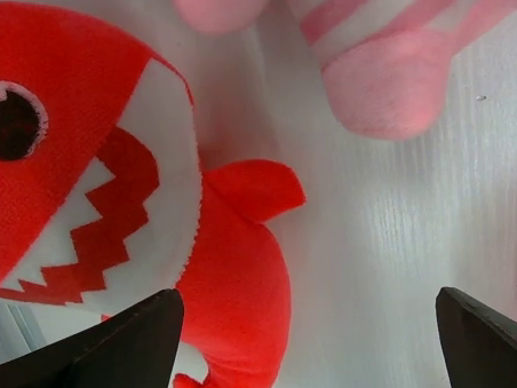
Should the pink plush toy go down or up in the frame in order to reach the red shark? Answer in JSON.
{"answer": "down"}
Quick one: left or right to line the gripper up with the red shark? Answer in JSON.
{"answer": "left"}
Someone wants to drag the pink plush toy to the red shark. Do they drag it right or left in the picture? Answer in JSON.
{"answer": "left"}
